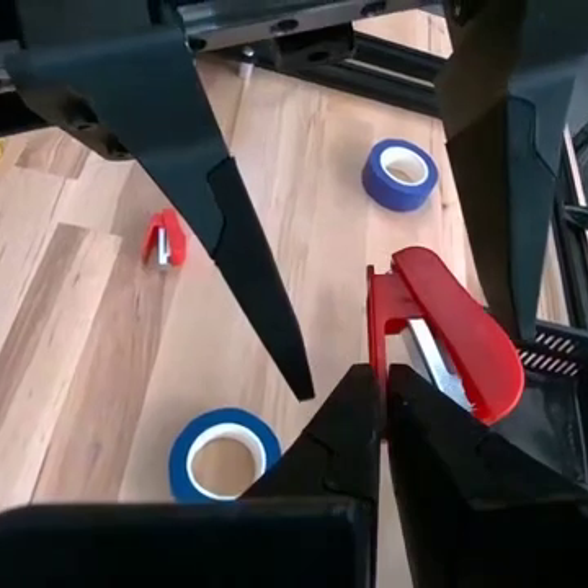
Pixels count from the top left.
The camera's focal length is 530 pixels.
**if the fingers only open to 3 centimeters, is the blue tape roll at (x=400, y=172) too wide for them? Yes or no?**
yes

**To reach the blue tape roll, which way would the black basket at (x=579, y=425) need to slide across the image, right or left?**
left

**In screen terms, is the black basket at (x=579, y=425) up or down from the blue tape roll?**
down

